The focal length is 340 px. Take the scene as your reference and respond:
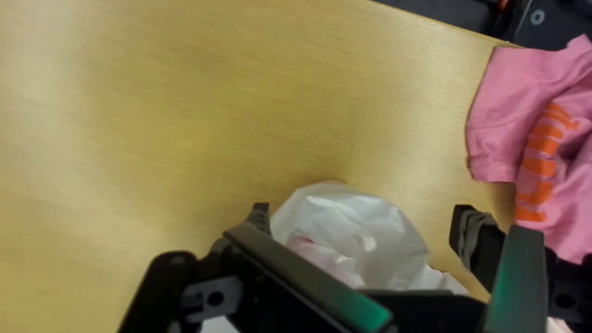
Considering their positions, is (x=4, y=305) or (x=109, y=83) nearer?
(x=109, y=83)

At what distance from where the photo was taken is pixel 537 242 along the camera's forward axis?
116 millimetres

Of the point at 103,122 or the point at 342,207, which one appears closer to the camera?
the point at 342,207

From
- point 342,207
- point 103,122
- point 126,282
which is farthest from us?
point 126,282

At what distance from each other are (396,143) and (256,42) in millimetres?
187

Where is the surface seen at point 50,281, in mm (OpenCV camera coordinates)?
(-322, 147, 441)

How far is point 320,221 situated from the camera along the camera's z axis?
0.319m

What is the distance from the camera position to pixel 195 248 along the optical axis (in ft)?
1.401

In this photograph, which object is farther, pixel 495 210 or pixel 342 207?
pixel 495 210

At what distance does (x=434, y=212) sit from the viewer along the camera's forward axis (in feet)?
1.363

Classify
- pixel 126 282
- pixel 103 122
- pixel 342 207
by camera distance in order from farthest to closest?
1. pixel 126 282
2. pixel 103 122
3. pixel 342 207

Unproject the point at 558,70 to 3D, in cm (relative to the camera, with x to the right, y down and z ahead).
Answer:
(27.8, -10.4, 36.4)

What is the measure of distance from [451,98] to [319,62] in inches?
5.89

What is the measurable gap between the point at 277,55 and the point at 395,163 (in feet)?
0.586

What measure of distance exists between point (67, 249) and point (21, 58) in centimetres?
22.8

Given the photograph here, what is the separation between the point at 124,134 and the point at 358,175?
0.270m

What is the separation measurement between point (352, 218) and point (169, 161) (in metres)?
0.218

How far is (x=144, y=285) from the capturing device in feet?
0.295

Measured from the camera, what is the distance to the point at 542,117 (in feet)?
1.233

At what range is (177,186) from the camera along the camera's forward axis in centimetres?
39.9

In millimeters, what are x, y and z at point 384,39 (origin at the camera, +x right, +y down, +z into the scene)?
(88, -133, 349)

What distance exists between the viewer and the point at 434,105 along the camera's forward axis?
1.224ft

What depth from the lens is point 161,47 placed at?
13.73 inches
